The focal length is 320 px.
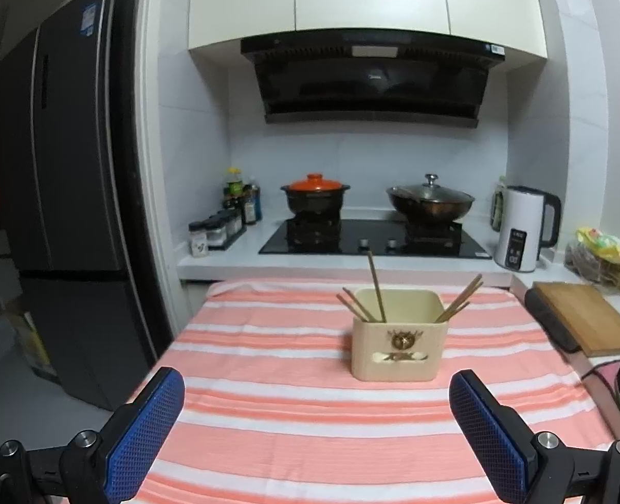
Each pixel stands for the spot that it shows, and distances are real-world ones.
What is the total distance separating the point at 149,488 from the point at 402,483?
13.58 inches

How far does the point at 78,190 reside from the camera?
33.22 inches

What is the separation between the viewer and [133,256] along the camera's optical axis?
34.03 inches

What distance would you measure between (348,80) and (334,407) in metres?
1.080

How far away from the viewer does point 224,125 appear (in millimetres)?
1286

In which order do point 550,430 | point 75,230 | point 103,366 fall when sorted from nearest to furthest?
1. point 550,430
2. point 75,230
3. point 103,366

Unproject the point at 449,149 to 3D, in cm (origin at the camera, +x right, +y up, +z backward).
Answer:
(60.1, 45.9, -124.4)

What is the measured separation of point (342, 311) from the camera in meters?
0.752

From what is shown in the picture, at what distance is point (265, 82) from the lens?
3.567 feet

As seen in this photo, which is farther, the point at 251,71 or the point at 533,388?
the point at 251,71

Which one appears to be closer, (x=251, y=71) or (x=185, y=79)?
(x=185, y=79)

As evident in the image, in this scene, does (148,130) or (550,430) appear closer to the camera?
(550,430)

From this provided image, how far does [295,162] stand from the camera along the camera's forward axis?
53.57 inches

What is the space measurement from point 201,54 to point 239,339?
3.328ft

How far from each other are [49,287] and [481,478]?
5.032ft

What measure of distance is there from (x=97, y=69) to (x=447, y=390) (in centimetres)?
122.9

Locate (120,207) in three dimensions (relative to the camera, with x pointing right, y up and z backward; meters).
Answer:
(-0.557, 0.144, -0.813)

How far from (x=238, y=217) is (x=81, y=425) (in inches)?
52.28

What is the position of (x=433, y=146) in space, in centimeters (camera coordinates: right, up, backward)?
(53.0, 46.7, -125.3)

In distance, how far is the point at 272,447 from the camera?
390 millimetres

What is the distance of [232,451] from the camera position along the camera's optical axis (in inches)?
14.95

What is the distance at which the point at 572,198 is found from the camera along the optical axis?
76.8 centimetres

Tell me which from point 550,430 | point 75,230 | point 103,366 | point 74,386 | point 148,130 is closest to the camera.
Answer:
point 550,430
